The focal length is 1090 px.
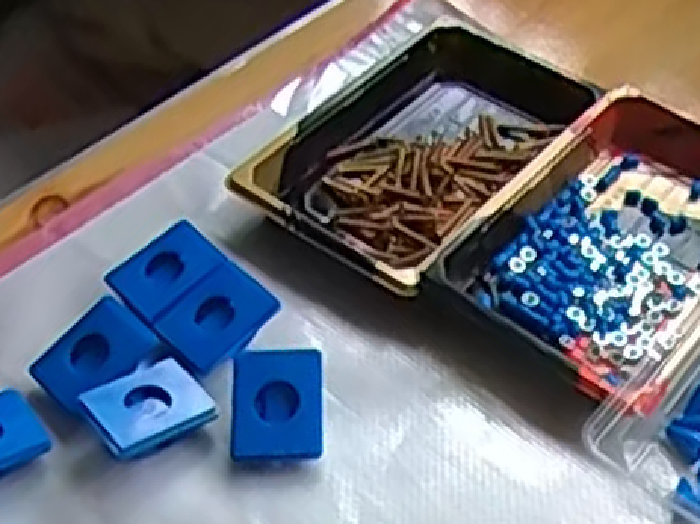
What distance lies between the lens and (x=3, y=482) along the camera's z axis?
0.419m

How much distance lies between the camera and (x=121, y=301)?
1.522 ft

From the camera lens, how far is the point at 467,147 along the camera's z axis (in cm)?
53.0

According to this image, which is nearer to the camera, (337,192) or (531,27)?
(337,192)

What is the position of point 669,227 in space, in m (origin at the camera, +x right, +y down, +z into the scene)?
(0.146, -0.016, 0.489)

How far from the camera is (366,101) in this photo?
1.821 feet

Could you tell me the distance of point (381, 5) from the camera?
24.07 inches

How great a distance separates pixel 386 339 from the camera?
0.456 metres

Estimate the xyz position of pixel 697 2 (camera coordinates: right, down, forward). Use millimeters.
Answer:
(202, -151, 620)

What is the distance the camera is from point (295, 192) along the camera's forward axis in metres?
0.523

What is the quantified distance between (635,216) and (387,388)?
0.477ft

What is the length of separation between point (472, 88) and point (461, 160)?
0.067m

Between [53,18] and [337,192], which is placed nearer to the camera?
[337,192]

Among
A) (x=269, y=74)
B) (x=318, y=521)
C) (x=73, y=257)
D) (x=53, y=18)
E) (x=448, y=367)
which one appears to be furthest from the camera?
(x=53, y=18)

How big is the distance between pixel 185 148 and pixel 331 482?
0.679 ft

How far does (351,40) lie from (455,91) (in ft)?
0.229

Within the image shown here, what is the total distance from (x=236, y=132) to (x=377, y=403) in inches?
7.46

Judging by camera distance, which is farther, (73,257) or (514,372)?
(73,257)

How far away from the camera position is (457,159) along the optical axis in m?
0.524

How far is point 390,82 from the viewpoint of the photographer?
0.562 meters

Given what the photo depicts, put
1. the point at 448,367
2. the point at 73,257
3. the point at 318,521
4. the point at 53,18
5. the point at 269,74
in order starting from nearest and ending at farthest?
the point at 318,521
the point at 448,367
the point at 73,257
the point at 269,74
the point at 53,18

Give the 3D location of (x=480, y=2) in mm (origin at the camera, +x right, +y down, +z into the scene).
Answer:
(75, -150, 624)

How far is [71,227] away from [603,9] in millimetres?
320
